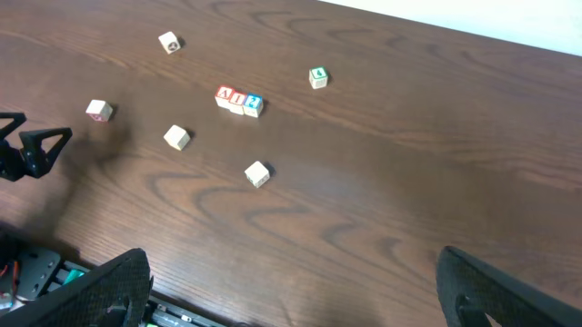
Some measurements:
Query: What's the camera depth reading for pixel (x=524, y=118)?
Result: 583 mm
Query: Assess if pixel (x=335, y=64) is at a larger distance from the camera than pixel (x=375, y=215). (yes/no)
Result: Yes
Query: Okay, how far behind pixel (x=311, y=298) does pixel (x=202, y=58) sit?
Result: 213 mm
Query: Is pixel (x=277, y=219) less than 200 mm from the camera? (yes/no)
Result: No
Query: How far away does pixel (x=46, y=91) sit from the point where this was shot?
Result: 634 mm
